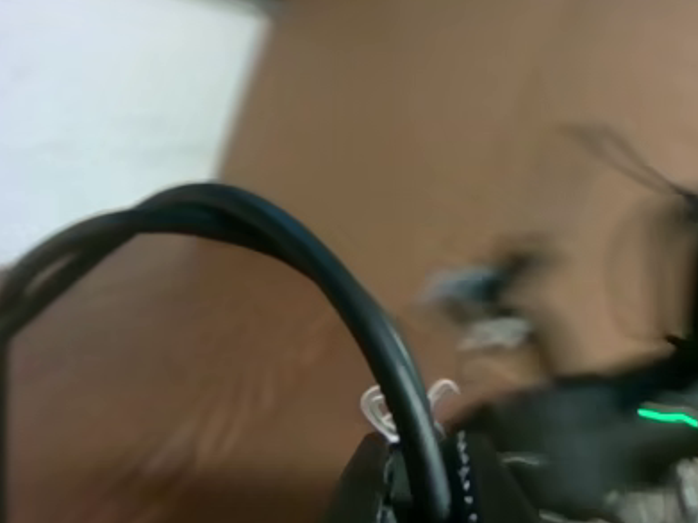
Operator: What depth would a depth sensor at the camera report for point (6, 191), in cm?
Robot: 68.2 centimeters
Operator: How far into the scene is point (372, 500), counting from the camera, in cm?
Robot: 7.0 centimeters
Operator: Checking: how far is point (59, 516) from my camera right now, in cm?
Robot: 48.8 centimeters
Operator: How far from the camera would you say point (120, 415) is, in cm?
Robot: 60.4 centimeters
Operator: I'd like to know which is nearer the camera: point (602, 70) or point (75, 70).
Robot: Point (75, 70)
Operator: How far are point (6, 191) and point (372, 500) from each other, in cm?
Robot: 72.3 centimeters
